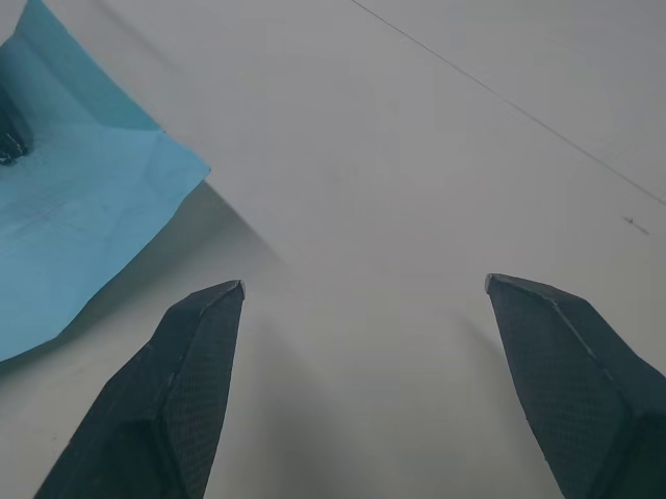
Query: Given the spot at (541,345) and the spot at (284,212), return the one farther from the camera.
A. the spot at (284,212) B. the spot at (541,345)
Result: A. the spot at (284,212)
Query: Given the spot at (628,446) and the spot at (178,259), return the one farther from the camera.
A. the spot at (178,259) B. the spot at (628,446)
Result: A. the spot at (178,259)
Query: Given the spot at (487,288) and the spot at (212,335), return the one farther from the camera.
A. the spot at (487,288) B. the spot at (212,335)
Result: A. the spot at (487,288)
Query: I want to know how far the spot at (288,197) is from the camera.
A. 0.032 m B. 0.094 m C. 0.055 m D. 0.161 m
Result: D. 0.161 m
